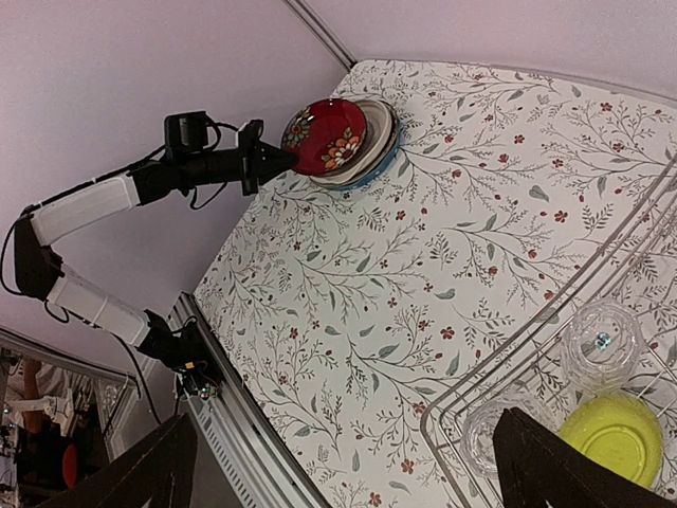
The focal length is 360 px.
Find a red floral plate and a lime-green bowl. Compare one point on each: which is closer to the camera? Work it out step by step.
Red floral plate: pixel (325, 132), depth ≈ 60.4 cm
Lime-green bowl: pixel (611, 429), depth ≈ 20.7 cm
Depths: 20.7 < 60.4
Closer: lime-green bowl
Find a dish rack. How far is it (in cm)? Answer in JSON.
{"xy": [630, 270], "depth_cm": 30.4}
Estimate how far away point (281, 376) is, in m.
0.542
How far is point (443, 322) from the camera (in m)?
0.424
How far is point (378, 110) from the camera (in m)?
0.590
